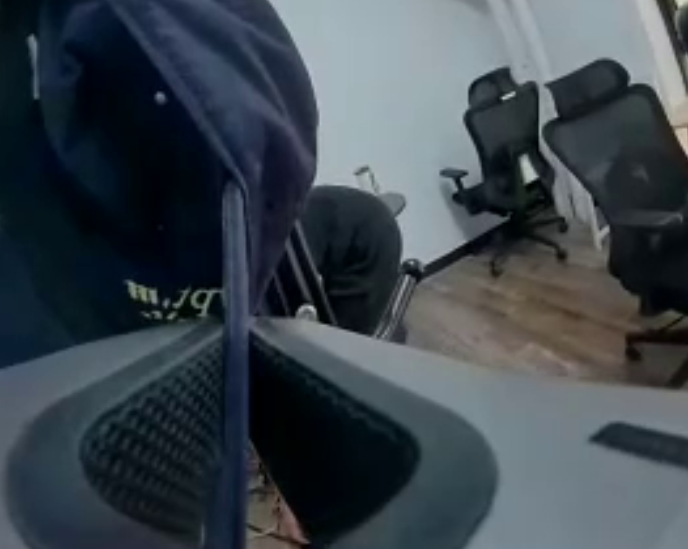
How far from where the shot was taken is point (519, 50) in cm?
230.8

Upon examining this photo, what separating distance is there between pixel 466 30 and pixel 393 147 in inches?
41.51

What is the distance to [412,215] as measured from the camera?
252.1 centimetres

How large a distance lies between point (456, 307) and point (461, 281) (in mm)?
252

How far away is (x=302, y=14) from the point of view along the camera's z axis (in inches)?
78.47

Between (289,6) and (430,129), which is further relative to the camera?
(430,129)

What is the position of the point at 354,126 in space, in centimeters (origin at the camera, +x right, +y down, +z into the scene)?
(8.6, -85.9, 226.2)

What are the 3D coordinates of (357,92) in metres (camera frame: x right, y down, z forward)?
(0.114, -1.067, 2.224)

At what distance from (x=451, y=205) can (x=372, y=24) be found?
1.271 meters

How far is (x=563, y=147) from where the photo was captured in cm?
111.5

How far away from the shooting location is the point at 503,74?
2.010m

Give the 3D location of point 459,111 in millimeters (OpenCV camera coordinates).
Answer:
(804, -1026, 2499)

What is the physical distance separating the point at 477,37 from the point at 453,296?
1.748 metres

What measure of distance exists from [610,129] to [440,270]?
1.708m

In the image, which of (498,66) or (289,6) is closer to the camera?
(289,6)

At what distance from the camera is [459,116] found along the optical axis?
98.63 inches

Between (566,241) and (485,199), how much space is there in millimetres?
620

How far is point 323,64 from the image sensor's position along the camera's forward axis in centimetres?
211.0

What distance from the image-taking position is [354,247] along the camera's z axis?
44.48 inches

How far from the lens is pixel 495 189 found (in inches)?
87.47
